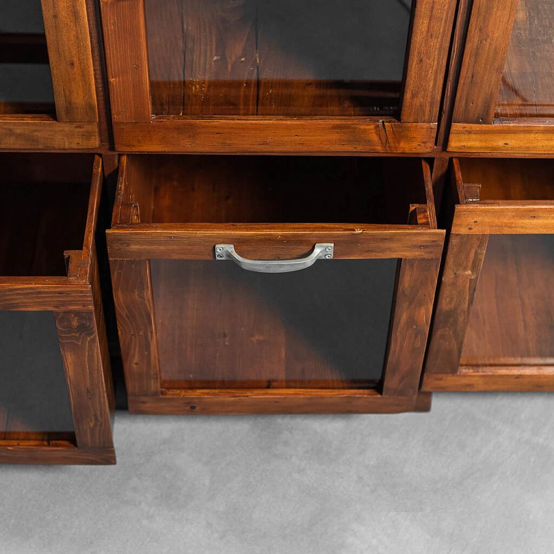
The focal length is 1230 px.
<question>What's the distance from my viewpoint to the metal drawer handle seen at 275,263? Answer in centimetres. Digits only.</question>
<answer>152</answer>
<question>Can you estimate how far the wooden plank seen at 270,241 is from the glass pane seen at 272,324? Answer in centimetres. Digits only.</question>
<answer>25</answer>
<question>So is the glass pane seen at 272,324 further from the camera than 92 centimetres, would you say? Yes or no?</question>
<answer>Yes</answer>
<question>The wooden door frame seen at 276,244 closer than 60 centimetres to the lens? Yes or no?</question>
<answer>No</answer>
<question>Tell me how far into the scene the wooden plank seen at 270,241 sits, measured from the camera. Answer in centimetres. Digits only.</question>
<answer>151</answer>
<question>Give me the depth of the spot at 291,317. Answer in centimetres. Digits only.</question>
<answer>173</answer>
